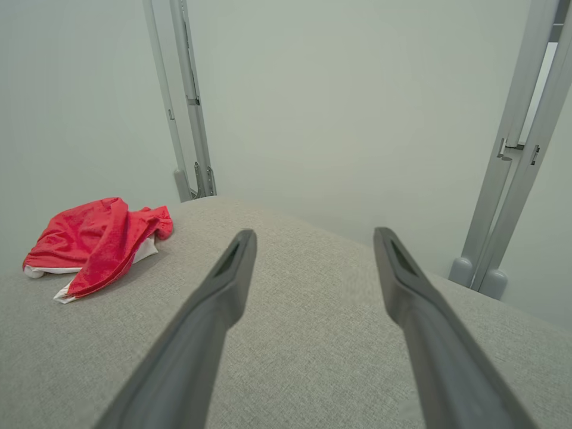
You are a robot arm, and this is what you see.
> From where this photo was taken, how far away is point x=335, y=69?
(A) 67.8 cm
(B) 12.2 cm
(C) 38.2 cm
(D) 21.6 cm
A
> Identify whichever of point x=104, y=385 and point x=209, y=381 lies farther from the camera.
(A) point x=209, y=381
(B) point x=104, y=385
B
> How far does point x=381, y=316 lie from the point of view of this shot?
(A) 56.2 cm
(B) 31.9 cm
B
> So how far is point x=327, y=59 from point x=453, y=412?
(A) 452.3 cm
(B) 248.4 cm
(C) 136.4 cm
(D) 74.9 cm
D
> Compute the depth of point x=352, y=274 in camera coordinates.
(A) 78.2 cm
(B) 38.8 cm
B
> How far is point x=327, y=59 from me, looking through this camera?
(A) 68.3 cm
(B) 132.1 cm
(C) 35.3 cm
A
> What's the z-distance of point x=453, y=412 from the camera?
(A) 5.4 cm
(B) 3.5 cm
A
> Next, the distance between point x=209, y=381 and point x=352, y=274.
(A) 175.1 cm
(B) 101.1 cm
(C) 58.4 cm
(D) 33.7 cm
D
